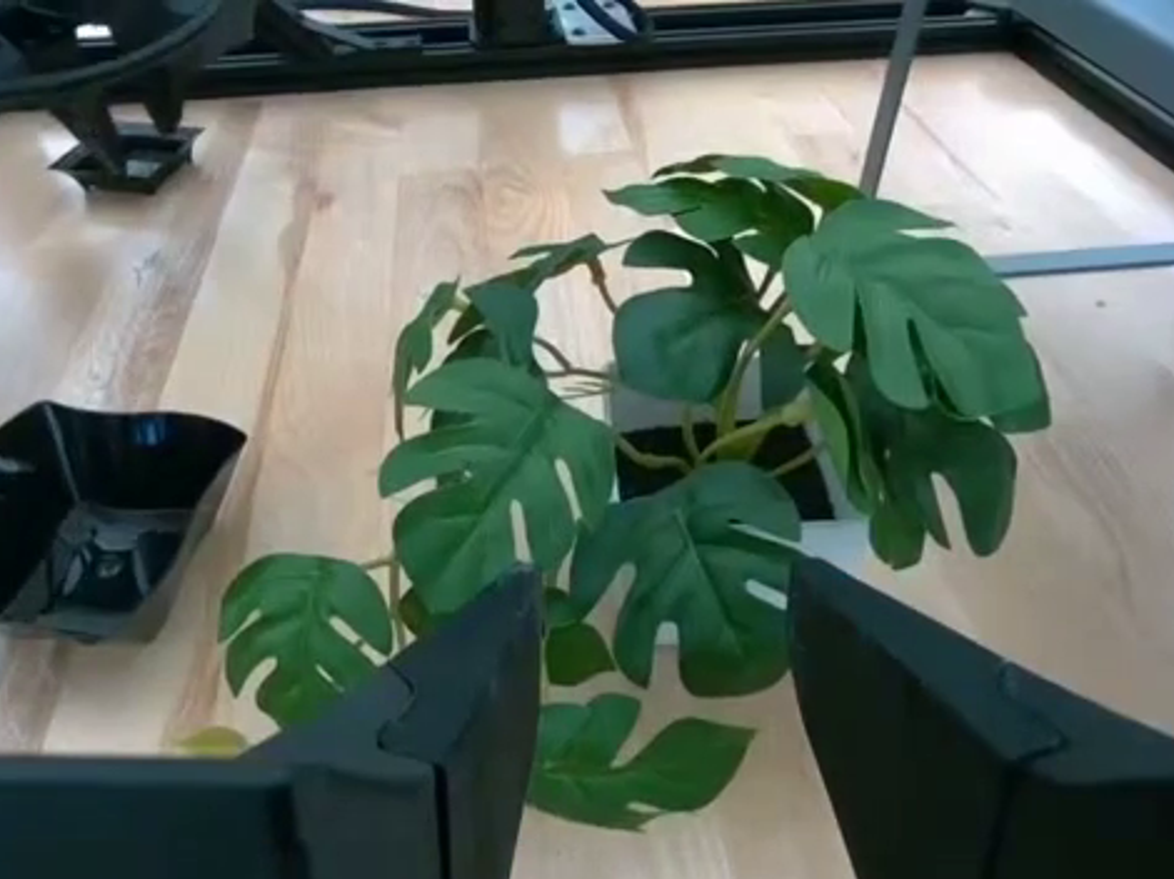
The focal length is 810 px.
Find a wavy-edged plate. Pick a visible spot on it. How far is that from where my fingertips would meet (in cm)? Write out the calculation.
Where the fingertips would meet: pixel (658, 592), depth: about 10.9 cm
Wavy-edged plate: pixel (63, 523), depth: about 28.5 cm
Ahead = object depth - fingertip depth = 28.5 - 10.9 = 17.6 cm
Right of the fingertips: about -19.3 cm
Down from the fingertips: about 0.6 cm
Total distance = sqrt(ahead^2 + right^2 + down^2) = sqrt(17.6^2 + (-19.3)^2 + 0.6^2) = 26.1 cm
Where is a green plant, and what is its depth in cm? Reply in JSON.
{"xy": [703, 475], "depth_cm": 18.9}
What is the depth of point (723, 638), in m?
0.182
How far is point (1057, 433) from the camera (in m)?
0.318
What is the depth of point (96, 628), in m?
0.254
